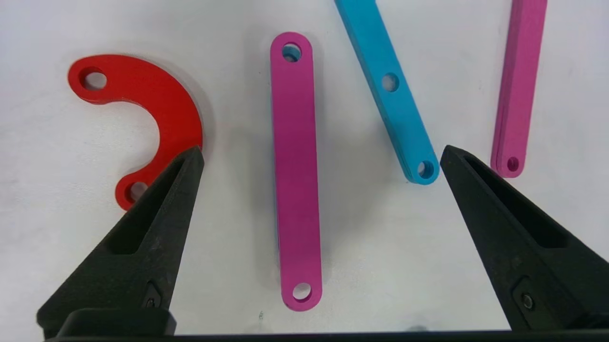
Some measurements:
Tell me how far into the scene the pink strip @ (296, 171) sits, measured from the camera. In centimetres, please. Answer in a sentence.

The pink strip @ (296, 171) lies at roughly 14.3 cm from the camera.

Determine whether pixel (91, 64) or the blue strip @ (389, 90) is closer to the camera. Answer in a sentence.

Between pixel (91, 64) and the blue strip @ (389, 90), the one that comes first in depth is pixel (91, 64).

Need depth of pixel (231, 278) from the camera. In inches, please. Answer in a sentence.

In this image, the depth of pixel (231, 278) is roughly 5.8 in.

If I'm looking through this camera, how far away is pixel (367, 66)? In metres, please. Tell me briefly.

Pixel (367, 66) sits 0.157 m from the camera.

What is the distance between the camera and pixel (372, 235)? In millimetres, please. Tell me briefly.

Pixel (372, 235) has a depth from the camera of 166 mm.

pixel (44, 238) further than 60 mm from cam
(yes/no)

yes

